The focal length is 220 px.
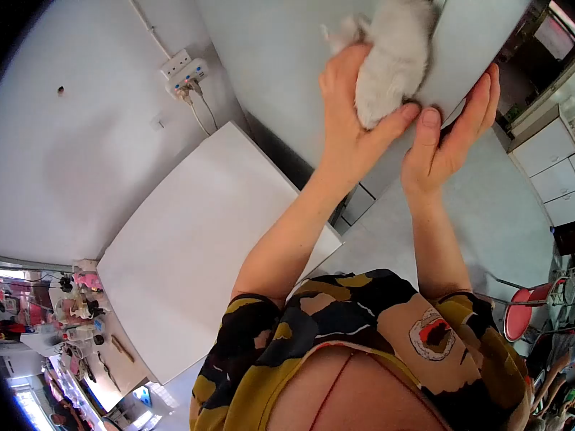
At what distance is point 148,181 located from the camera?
64.8 cm

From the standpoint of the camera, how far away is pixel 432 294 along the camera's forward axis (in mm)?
271

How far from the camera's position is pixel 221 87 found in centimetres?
59.9

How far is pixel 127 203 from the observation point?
1.977ft

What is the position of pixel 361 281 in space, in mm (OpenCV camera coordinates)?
(142, 127, 397)

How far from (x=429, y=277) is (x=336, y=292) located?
0.545ft

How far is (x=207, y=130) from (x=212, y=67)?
23.6 centimetres

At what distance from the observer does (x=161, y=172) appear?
2.301 ft

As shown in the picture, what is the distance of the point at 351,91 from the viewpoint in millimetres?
159

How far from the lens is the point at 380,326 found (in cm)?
21.1

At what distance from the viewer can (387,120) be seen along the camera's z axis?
0.167m

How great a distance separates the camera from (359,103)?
0.164 metres

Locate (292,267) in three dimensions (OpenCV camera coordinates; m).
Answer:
(0.006, 0.070, 0.294)

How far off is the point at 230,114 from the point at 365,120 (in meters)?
0.655

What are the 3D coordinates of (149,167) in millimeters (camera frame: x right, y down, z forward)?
(-471, -164, 635)
